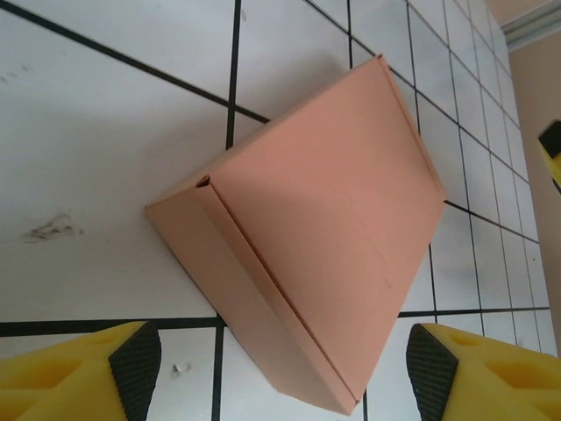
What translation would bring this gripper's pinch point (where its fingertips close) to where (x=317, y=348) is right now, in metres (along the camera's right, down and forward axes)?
(0.012, 0.014, 0.028)

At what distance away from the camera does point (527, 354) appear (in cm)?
7.0

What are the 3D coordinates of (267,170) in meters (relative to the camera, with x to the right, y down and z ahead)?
(-0.004, -0.015, 0.121)

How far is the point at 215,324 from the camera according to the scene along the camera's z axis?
0.467 feet

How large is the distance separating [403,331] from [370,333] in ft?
0.364

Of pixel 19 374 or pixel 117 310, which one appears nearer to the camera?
pixel 19 374

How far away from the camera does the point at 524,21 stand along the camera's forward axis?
2.150 ft

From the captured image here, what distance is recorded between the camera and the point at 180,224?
120 mm

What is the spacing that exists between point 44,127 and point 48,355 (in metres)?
0.076

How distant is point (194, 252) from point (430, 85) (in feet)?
1.065

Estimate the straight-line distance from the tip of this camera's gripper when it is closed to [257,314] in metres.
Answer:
0.030

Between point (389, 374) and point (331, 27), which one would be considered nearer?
point (389, 374)

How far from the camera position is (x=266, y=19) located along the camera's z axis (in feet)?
0.644

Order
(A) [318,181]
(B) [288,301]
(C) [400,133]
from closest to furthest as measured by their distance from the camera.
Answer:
(B) [288,301] < (A) [318,181] < (C) [400,133]

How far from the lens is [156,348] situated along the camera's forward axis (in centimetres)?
9.2

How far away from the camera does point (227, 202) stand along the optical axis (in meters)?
0.107

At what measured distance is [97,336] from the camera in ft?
0.267

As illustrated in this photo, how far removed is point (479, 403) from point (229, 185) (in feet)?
0.269

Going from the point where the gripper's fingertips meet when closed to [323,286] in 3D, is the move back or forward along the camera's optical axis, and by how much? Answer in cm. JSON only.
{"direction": "forward", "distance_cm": 3.4}

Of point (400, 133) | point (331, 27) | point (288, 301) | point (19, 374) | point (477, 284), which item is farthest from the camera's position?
point (477, 284)

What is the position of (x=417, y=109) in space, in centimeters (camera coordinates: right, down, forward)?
(12.8, -9.5, 31.8)

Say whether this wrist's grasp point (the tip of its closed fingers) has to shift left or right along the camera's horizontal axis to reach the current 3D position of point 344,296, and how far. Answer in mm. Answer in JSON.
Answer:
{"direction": "right", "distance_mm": 24}

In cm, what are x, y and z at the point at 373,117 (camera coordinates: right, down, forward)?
(4.9, -4.8, 17.7)

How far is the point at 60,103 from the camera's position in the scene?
0.384ft

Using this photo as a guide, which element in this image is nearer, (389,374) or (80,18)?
(80,18)

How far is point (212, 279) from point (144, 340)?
0.144 ft

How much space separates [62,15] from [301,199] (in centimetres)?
10.8
